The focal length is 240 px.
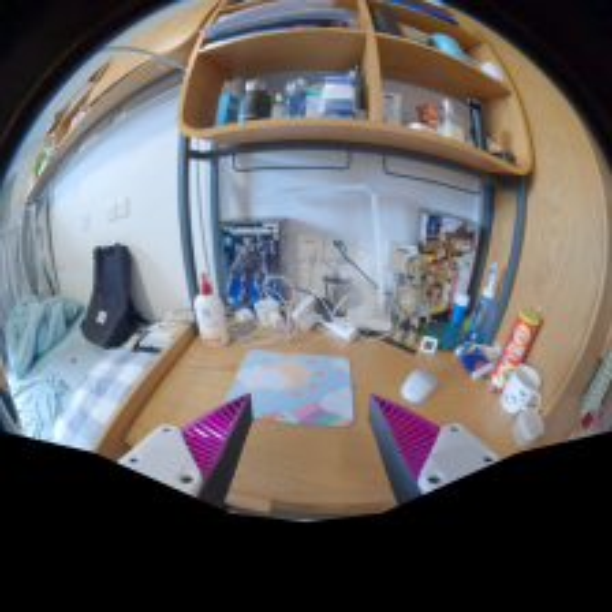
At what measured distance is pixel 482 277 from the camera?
64.3cm

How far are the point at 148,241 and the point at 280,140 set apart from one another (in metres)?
0.664

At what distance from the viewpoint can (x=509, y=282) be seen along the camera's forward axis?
0.474 m

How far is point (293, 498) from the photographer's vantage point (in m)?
0.271

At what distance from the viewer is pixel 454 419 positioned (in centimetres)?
38.7

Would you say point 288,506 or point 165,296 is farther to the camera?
point 165,296

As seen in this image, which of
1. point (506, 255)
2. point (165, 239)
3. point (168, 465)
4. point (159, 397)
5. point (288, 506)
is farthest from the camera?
point (165, 239)

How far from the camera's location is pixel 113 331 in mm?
747

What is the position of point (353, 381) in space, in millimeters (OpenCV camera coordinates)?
(107, 171, 515)

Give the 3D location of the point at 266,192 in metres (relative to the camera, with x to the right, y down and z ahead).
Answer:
(-0.123, -0.345, 0.669)

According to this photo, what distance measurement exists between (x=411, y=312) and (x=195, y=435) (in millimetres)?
653

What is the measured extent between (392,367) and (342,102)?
60.8cm

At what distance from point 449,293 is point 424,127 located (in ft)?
1.675

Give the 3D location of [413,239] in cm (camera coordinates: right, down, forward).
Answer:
(33.8, -20.8, 68.0)

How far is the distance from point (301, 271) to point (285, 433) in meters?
0.514

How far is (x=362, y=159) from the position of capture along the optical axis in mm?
595

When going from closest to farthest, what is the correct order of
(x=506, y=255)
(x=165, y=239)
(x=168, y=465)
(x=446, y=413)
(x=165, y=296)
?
(x=168, y=465), (x=446, y=413), (x=506, y=255), (x=165, y=239), (x=165, y=296)

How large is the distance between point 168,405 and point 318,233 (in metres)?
0.626

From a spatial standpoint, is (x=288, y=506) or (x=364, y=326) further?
(x=364, y=326)

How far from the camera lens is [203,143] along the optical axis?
58.5 centimetres

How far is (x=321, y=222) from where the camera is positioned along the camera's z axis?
0.698 m

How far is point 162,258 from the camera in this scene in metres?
0.814

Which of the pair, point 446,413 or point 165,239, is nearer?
point 446,413
